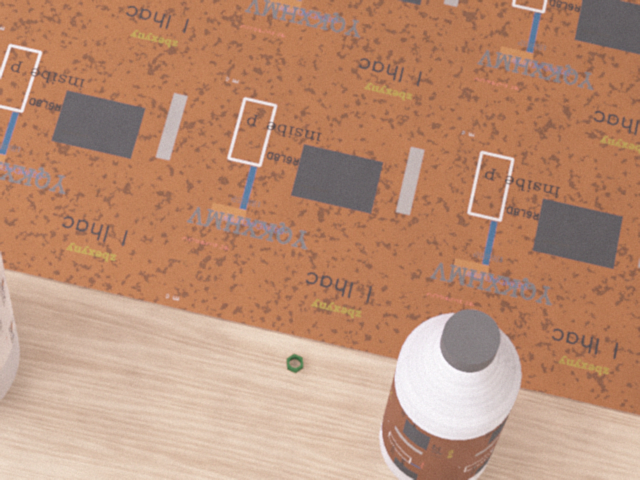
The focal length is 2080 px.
**depth of the bottle at (449, 398)
Roughly is fine.**
I'd estimate 1.1 meters.

**Which of the point at (422, 463) and the point at (519, 342) is at the front, depth-wise?**
The point at (422, 463) is in front.

**the point at (7, 388) vs the point at (105, 226), which is further away**
The point at (105, 226) is further.

